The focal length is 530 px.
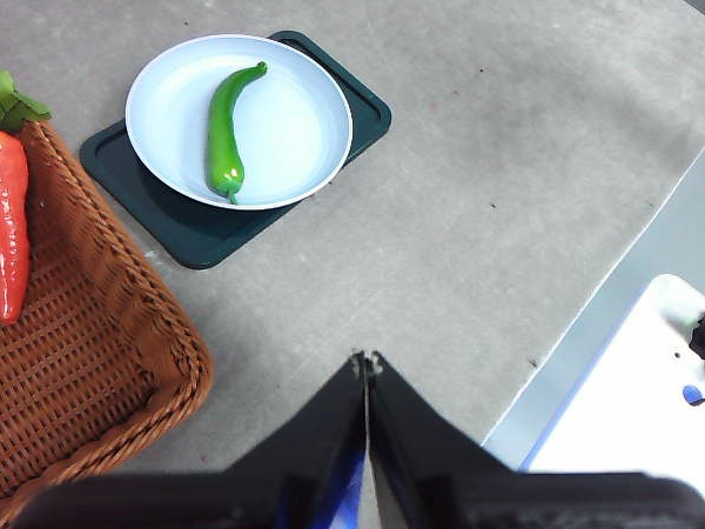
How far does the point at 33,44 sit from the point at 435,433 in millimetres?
587

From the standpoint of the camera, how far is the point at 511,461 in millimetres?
420

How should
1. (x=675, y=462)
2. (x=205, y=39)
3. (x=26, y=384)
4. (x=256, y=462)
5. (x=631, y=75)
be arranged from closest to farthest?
(x=256, y=462) → (x=26, y=384) → (x=675, y=462) → (x=205, y=39) → (x=631, y=75)

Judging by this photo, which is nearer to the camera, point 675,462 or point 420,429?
point 420,429

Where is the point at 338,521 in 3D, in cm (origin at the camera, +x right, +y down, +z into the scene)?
(-0.2, 4.4, 9.2)

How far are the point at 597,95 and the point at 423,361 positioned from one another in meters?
0.411

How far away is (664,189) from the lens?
580mm

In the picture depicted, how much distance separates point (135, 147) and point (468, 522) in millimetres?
465

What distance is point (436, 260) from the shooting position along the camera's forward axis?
48.9 cm

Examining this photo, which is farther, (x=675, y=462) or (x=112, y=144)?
(x=112, y=144)

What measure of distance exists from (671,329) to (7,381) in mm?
549

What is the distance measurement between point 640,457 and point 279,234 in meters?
0.355

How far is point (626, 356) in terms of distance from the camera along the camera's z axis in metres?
0.475

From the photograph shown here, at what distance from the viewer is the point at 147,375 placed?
1.285 ft

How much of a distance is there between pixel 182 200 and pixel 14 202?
4.78 inches

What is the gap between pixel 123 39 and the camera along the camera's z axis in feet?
1.781

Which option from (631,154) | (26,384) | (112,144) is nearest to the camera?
(26,384)

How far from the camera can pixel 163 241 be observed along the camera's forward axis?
44.7cm

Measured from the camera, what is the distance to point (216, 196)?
0.474 m

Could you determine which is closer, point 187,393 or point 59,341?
point 187,393

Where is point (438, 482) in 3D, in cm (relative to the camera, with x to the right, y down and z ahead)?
(1.0, 2.5, 6.1)

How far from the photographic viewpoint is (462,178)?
54.0cm

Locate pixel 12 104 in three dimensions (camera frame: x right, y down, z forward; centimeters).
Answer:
(-24.5, -11.6, 39.1)
